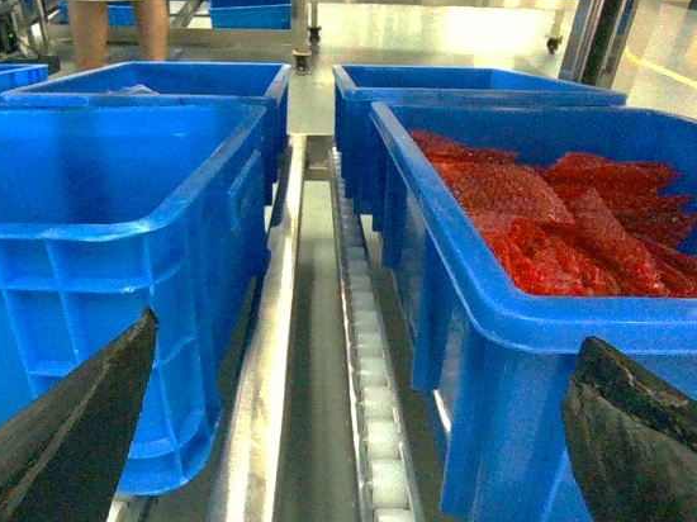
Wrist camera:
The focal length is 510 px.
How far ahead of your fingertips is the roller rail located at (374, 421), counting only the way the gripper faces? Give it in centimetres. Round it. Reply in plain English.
Around 17 centimetres forward.
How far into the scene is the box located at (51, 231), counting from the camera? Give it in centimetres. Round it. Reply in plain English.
The camera is 21 centimetres from the box located at (51, 231).
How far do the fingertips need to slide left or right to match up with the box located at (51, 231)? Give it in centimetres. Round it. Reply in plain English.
For the box located at (51, 231): 12 centimetres left.
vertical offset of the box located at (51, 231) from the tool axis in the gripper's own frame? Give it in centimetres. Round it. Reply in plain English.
For the arm to point straight at the box located at (51, 231), its up/down shift in the gripper frame is 4 centimetres down.
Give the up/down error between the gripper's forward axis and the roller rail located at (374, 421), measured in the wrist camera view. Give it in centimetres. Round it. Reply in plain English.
The roller rail located at (374, 421) is 23 centimetres down.
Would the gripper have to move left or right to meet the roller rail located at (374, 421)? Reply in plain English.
Easy: right.
